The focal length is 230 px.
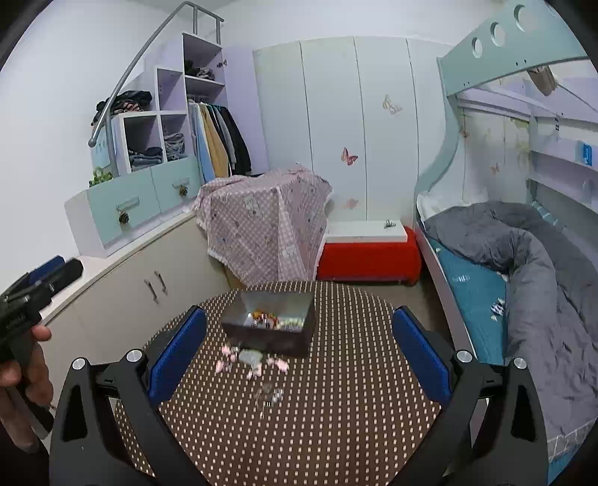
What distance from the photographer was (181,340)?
3.11 inches

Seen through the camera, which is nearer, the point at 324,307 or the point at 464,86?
the point at 324,307

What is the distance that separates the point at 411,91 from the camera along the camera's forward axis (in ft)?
4.035

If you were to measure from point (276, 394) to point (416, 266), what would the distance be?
1.425 metres

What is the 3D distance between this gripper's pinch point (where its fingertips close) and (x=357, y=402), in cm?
24.0

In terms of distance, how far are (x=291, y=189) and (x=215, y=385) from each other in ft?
3.322

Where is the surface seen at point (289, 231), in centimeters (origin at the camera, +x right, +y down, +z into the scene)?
(-4.1, -5.8, 106.9)

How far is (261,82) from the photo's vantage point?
144.1cm

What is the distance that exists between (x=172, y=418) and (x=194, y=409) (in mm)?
43

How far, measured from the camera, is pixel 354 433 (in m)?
0.214

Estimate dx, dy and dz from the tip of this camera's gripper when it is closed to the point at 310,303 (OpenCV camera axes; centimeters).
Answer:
(2.0, 6.1, 24.5)

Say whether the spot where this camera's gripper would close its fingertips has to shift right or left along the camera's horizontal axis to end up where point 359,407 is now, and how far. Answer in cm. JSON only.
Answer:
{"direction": "right", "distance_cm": 8.3}

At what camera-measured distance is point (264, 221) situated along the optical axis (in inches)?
43.88

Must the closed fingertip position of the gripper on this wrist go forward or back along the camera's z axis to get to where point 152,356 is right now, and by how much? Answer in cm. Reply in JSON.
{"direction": "back", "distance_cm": 6.4}

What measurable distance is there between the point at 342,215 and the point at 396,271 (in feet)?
1.987

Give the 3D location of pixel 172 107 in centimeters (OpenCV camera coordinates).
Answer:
(-76.7, -83.1, 108.0)

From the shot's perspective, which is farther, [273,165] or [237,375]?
[273,165]

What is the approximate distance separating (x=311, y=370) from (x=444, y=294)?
908 millimetres

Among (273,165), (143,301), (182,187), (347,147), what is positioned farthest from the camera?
(273,165)

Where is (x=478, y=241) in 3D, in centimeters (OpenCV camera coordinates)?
(94.3, -1.3, 93.3)

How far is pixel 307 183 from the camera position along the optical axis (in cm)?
137.9

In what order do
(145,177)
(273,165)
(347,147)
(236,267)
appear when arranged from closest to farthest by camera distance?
(145,177) < (236,267) < (347,147) < (273,165)

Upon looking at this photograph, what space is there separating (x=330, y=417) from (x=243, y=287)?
116.4 centimetres

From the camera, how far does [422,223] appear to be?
1393 mm

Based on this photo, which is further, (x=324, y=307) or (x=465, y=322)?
(x=465, y=322)

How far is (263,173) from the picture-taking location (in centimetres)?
169.0

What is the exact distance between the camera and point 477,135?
120.1 cm
